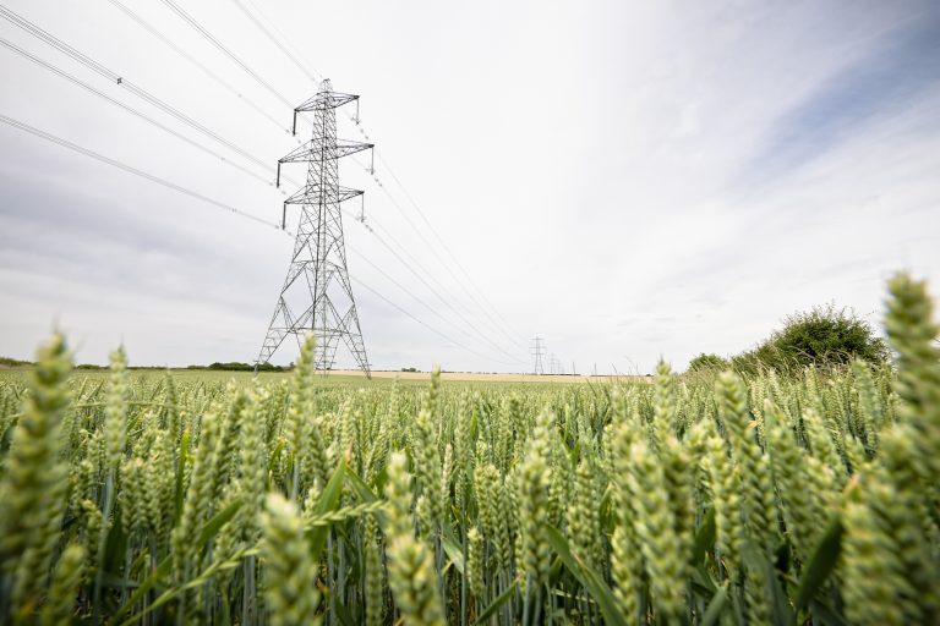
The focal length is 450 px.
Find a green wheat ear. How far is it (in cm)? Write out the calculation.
Position in the image: (917, 362)
Endpoints: (902, 274), (934, 475)
Span in pixels = √((934 − 902)² + (475 − 274)²) = 204 px
Physical span ≈ 8.5 cm
Depth = focal length × physical span ÷ span in pixels = 450 × 8.5 ÷ 204 = 18.8 cm
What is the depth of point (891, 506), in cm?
18.9
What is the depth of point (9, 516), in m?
0.188
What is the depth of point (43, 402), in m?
0.189
